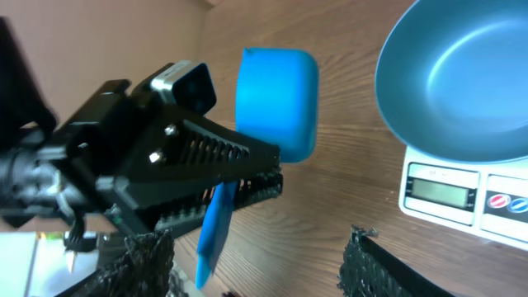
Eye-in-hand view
Where is the white scale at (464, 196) left-right relative to the gripper fingers, and how far in inches?
right by 8.1 in
What is the depth value of the white scale in inches?
10.6 in
